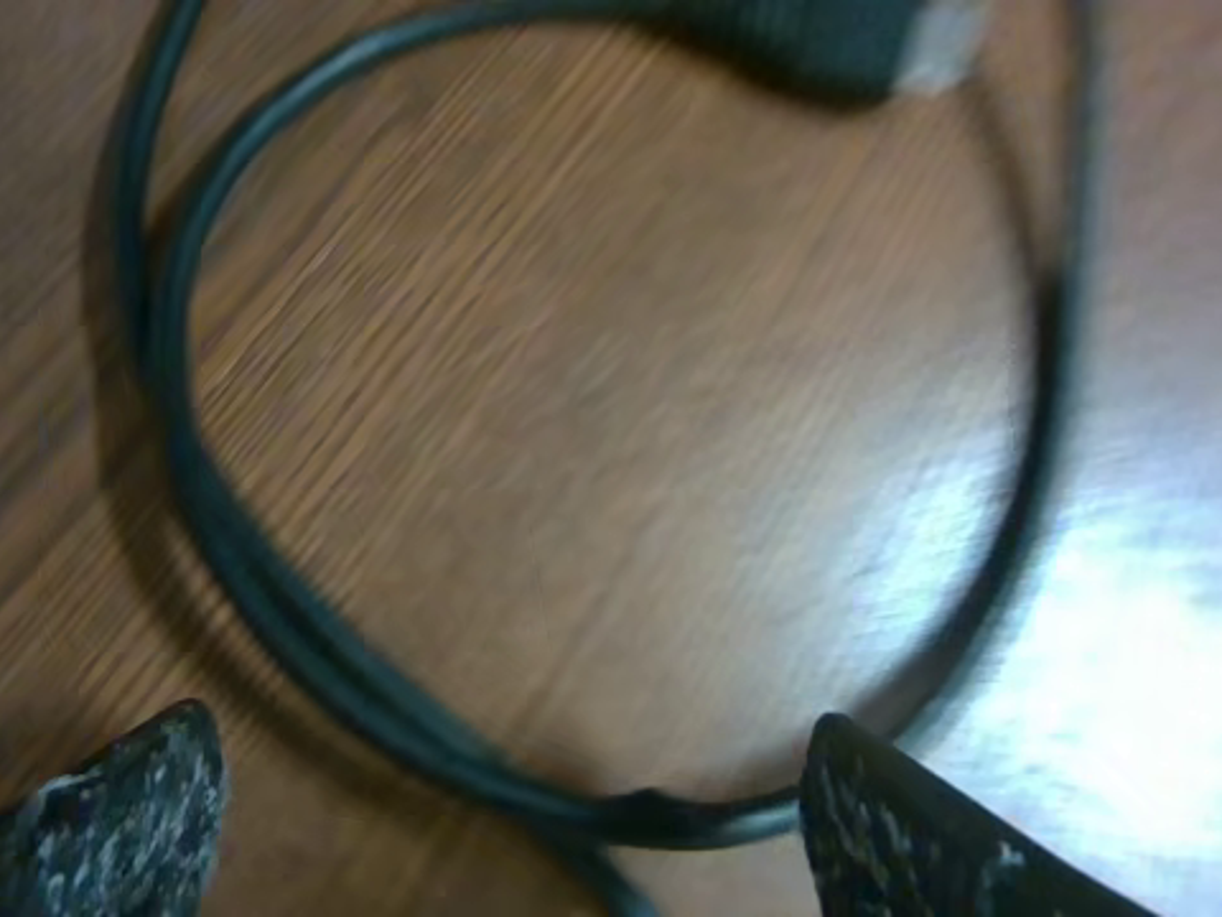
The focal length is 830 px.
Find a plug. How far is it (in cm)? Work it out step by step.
Pixel: (846, 52)
Edges: (711, 52), (976, 52)
Size in pixels = 976 - 711 = 265 px
Physical size ≈ 5.3 cm
Distance = focal length * physical size / size in pixels = 830 * 5.3 / 265 = 16.6 cm
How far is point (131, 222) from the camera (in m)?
0.14
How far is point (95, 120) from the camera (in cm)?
14.5
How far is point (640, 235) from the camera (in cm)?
14.9
